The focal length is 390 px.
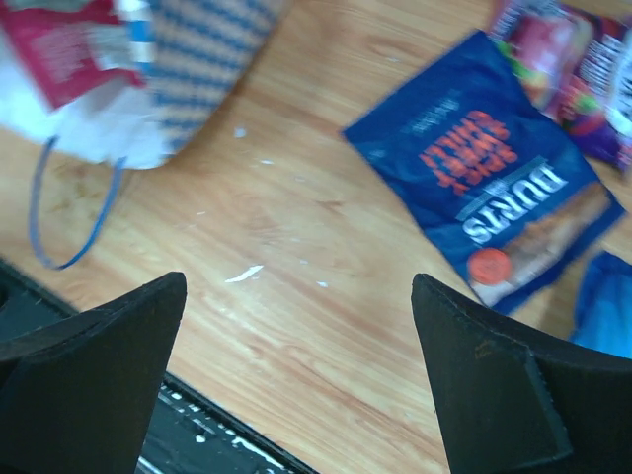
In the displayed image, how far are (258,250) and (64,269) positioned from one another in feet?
0.655

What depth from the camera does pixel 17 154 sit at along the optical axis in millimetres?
406

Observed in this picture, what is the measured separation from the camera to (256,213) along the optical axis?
1.166ft

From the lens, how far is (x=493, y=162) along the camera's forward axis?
0.287 meters

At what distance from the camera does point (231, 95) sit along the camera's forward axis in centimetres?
37.7

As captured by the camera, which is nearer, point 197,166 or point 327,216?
point 327,216

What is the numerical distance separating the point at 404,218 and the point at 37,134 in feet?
1.161

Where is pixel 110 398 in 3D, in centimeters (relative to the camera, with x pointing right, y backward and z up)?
(-5.1, -9.6, -4.1)

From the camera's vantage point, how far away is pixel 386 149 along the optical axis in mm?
299

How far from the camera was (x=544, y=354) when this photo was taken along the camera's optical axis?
0.241 ft

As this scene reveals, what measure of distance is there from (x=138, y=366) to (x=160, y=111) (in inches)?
7.75

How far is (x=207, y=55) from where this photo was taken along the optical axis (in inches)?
10.90

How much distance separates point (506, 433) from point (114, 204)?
1.279 feet

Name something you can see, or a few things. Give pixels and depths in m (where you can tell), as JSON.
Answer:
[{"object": "purple packet", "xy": [572, 70], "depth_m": 0.291}, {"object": "dark blue bag", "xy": [483, 197], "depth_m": 0.299}, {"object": "blue cord handle", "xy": [97, 228]}]

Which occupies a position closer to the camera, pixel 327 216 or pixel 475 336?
pixel 475 336

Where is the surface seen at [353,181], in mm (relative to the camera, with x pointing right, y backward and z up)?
(36, -346, 48)

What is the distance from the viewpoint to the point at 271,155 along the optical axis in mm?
362
